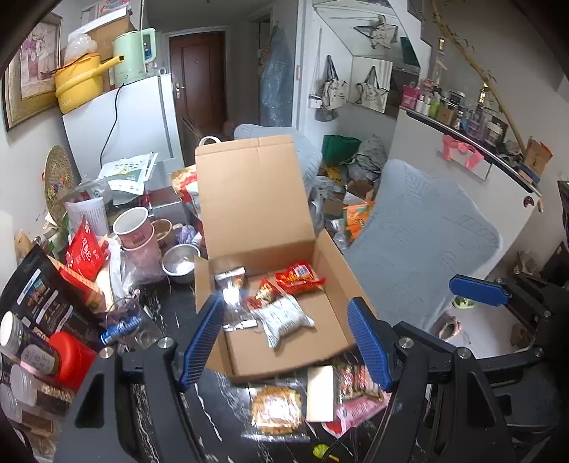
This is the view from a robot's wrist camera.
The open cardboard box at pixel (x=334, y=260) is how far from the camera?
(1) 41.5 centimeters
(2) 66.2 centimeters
1
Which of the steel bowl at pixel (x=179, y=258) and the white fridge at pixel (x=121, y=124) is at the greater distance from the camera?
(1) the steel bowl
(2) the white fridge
2
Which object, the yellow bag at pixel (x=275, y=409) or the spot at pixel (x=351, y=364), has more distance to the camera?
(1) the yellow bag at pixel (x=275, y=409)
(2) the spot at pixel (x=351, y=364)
2
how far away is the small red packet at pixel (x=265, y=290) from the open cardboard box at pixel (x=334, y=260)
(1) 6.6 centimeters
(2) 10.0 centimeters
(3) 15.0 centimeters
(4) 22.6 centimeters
3
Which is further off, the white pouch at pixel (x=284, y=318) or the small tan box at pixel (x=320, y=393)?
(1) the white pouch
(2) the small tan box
1
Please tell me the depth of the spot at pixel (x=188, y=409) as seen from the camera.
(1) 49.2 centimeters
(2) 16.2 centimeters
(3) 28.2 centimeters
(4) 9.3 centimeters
3
